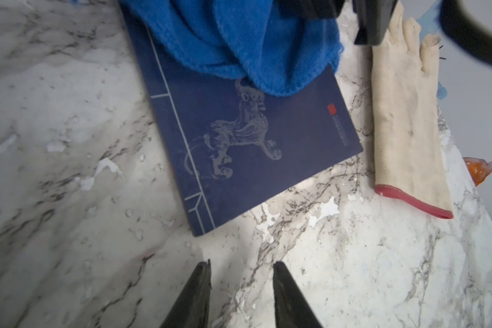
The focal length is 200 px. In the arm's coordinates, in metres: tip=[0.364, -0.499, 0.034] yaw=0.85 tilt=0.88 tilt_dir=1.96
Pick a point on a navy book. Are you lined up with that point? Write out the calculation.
Navy book: at (247, 142)
Going straight down, the gripper lands at: (224, 262)
Gap right in the picture ≈ 0.008 m
Gap up in the picture ≈ 0.062 m
Picture right, in the arm's axes = (cos(yaw), sin(yaw)) = (cos(0.85), sin(0.85)) = (0.660, 0.751)
Picture up, in the arm's axes = (-sin(yaw), cos(yaw)) = (-0.751, 0.660)
Move = gap right * picture right + gap up * picture up = 0.008 * (0.660, 0.751) + 0.062 * (-0.751, 0.660) = (-0.041, 0.047) m
Target = tip + move = (0.364, -0.499) + (-0.041, 0.047) = (0.323, -0.452) m
Distance to move = sqrt((-0.041)^2 + 0.047^2) = 0.062 m
Lined up (within 0.02 m)? 0.062 >= 0.02, so no
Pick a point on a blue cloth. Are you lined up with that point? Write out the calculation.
Blue cloth: at (217, 23)
Going straight down, the gripper lands at: (224, 262)
Gap right in the picture ≈ -0.024 m
Gap up in the picture ≈ 0.101 m
Picture right, in the arm's axes = (cos(yaw), sin(yaw)) = (cos(0.85), sin(0.85)) = (0.660, 0.751)
Picture up, in the arm's axes = (-sin(yaw), cos(yaw)) = (-0.751, 0.660)
Move = gap right * picture right + gap up * picture up = -0.024 * (0.660, 0.751) + 0.101 * (-0.751, 0.660) = (-0.092, 0.049) m
Target = tip + move = (0.364, -0.499) + (-0.092, 0.049) = (0.272, -0.450) m
Distance to move = sqrt((-0.092)^2 + 0.049^2) = 0.104 m
Lined up (within 0.02 m)? 0.104 >= 0.02, so no
